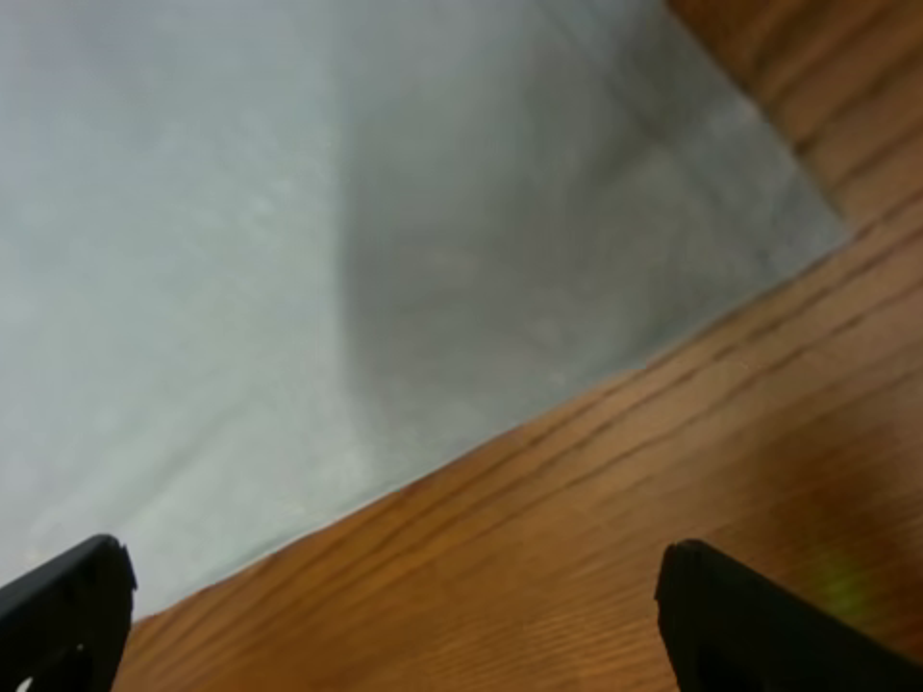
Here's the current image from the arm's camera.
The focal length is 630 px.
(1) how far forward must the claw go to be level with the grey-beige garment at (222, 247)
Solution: 8.6 centimetres
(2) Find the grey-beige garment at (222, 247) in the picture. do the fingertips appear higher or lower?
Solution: lower
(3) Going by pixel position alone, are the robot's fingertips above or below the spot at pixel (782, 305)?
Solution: below
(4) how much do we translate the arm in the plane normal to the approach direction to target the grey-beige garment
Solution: left 4.5 centimetres, up 2.6 centimetres
